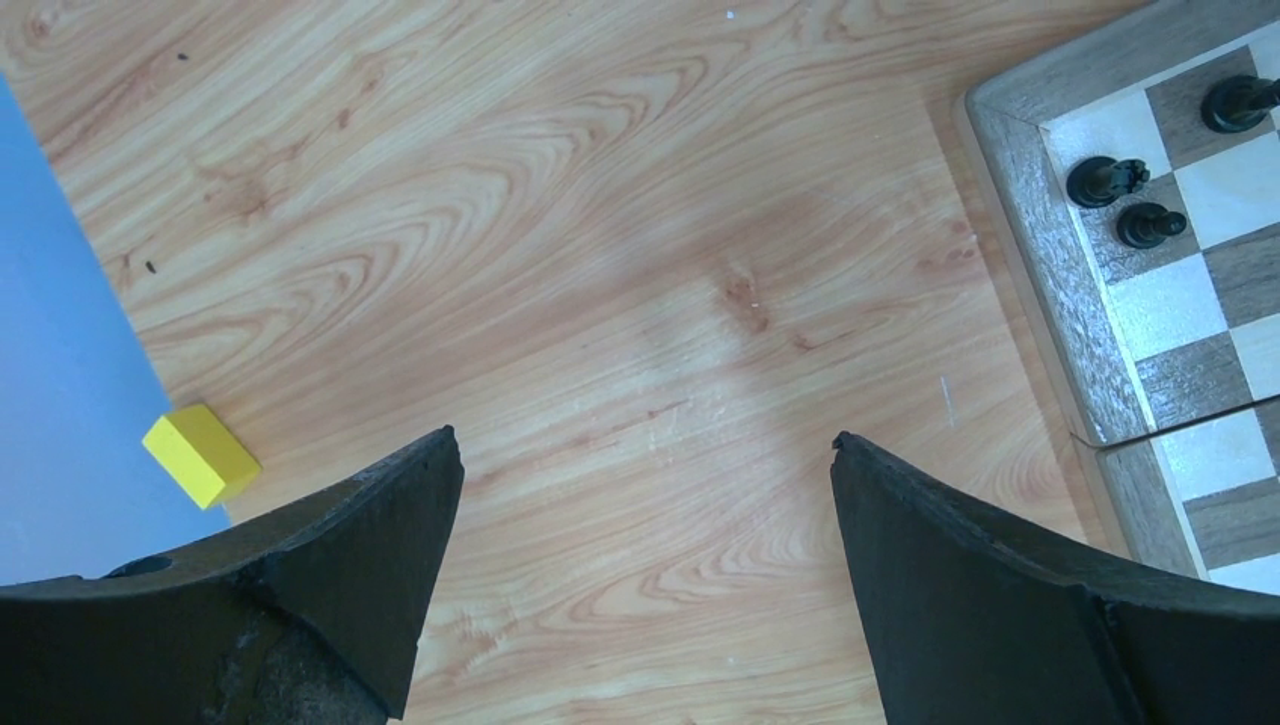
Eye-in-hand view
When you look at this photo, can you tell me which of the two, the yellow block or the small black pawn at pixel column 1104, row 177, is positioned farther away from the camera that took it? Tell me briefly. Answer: My answer is the yellow block.
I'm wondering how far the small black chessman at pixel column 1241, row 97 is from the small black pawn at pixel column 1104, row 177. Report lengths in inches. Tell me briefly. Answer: 1.9 in
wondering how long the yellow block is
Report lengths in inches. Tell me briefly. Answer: About 2.2 in, I think.
